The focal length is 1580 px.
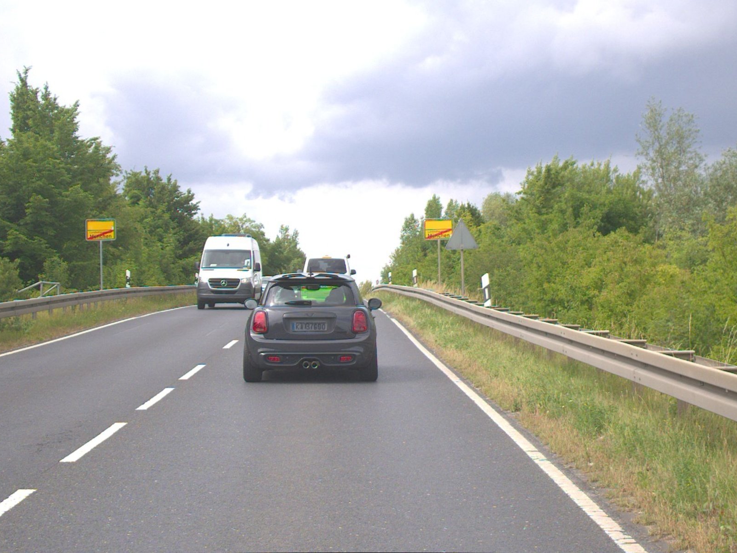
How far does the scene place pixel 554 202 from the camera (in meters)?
59.4

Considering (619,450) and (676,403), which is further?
(676,403)

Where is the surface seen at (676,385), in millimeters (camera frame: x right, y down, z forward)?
(2323, 818, 11928)

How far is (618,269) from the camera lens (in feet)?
91.1

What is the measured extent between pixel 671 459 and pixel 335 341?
9.03 m

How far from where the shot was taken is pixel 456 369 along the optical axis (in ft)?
75.0

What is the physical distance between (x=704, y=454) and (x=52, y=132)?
180ft

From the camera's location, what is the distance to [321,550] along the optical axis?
8.37 meters

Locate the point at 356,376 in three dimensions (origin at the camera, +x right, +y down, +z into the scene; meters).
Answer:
(-0.16, 1.36, 21.67)

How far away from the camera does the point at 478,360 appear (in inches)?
919

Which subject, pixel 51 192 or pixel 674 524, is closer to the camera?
pixel 674 524

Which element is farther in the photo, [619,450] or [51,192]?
[51,192]

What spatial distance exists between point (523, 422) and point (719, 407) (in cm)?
470

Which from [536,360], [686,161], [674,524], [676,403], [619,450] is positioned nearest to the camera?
[674,524]

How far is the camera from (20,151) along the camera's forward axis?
55.6 m

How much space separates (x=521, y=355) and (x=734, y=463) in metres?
12.2

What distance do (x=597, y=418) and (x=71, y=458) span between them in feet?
14.7

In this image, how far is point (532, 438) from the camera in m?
13.8

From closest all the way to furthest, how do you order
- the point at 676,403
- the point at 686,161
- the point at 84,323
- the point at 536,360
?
1. the point at 676,403
2. the point at 536,360
3. the point at 84,323
4. the point at 686,161

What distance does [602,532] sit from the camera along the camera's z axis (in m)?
8.98

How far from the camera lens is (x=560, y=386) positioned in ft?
55.4

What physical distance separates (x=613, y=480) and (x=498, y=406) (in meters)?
5.94

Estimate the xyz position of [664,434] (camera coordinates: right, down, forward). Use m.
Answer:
(2.30, 1.22, 12.27)
